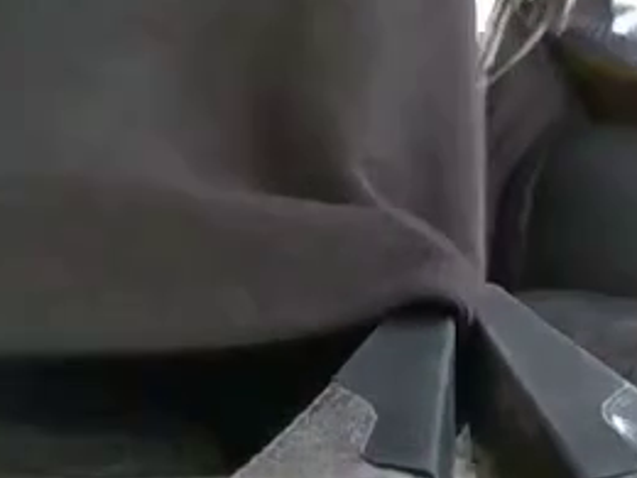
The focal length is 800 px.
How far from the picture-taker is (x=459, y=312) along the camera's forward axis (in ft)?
0.31

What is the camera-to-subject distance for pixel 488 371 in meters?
0.09

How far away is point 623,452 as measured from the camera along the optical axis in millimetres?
62

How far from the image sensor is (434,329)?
8.9 cm

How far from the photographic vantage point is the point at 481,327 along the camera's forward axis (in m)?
0.09

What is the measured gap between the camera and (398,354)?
0.08 metres

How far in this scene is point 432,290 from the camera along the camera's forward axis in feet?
0.33

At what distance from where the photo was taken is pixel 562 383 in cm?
7.4
